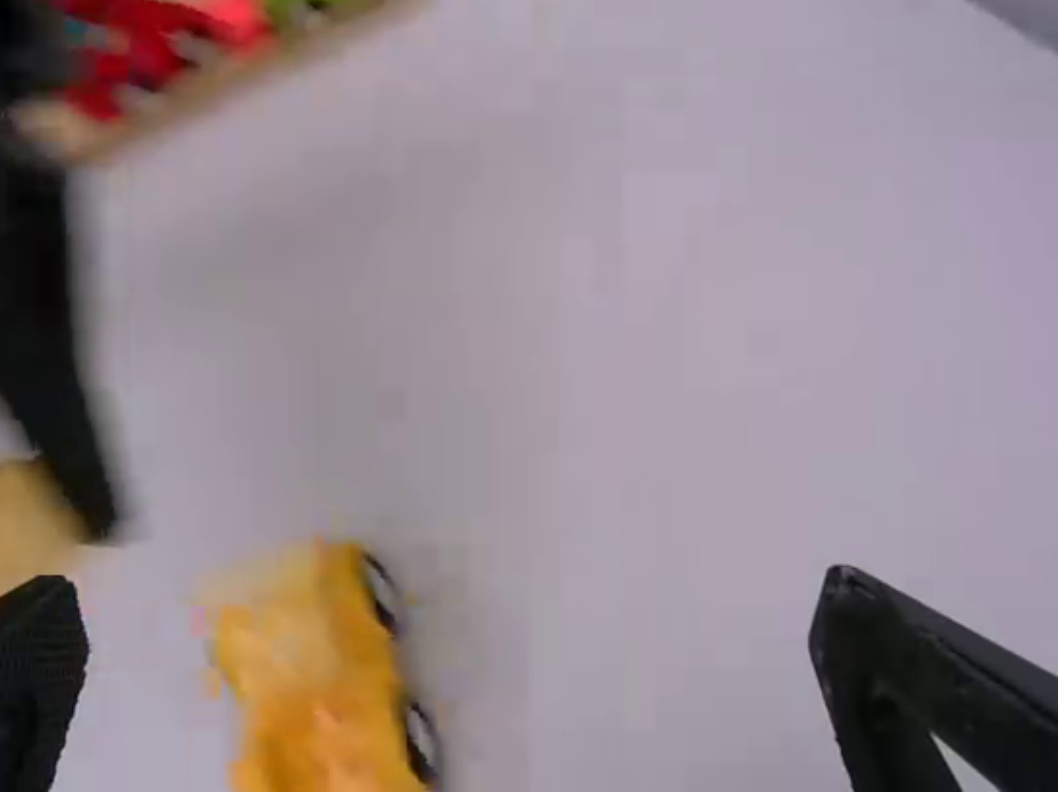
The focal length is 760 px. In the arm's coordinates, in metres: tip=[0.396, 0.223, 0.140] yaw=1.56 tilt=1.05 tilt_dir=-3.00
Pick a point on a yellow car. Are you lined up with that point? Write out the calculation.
Yellow car: pixel (303, 641)
Going straight down, the gripper lands at: (587, 743)
Offset right in the picture ≈ -0.082 m
Offset up in the picture ≈ 0.027 m
Picture right, in the arm's axes = (cos(yaw), sin(yaw)) = (cos(1.56), sin(1.56)) = (0.011, 1.000)
Picture up, in the arm's axes = (-sin(yaw), cos(yaw)) = (-1.000, 0.011)
Move = offset right × picture right + offset up × picture up = -0.082 × (0.011, 1.000) + 0.027 × (-1.000, 0.011) = (-0.028, -0.082) m
New position = tip + move = (0.396, 0.223) + (-0.028, -0.082) = (0.368, 0.141) m
Length of the move = √((-0.028)² + (-0.082)²) = 0.087 m
Lined up (within 0.02 m)? 0.087 ≥ 0.02, so no
